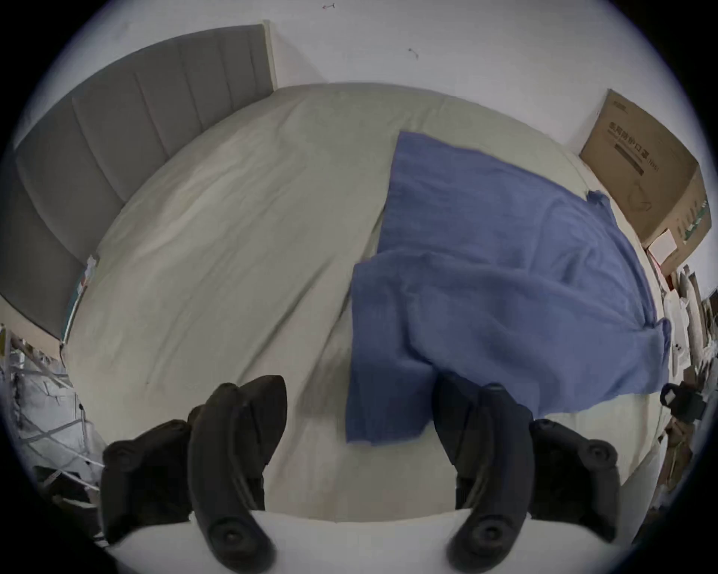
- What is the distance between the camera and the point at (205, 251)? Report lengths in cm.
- 17 centimetres
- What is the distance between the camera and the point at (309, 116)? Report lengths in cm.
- 34 centimetres
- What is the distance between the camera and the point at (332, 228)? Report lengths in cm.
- 18 centimetres
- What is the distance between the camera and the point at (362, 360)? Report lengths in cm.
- 13 centimetres
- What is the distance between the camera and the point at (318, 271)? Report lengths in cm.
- 16 centimetres
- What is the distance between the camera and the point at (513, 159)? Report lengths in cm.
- 28 centimetres
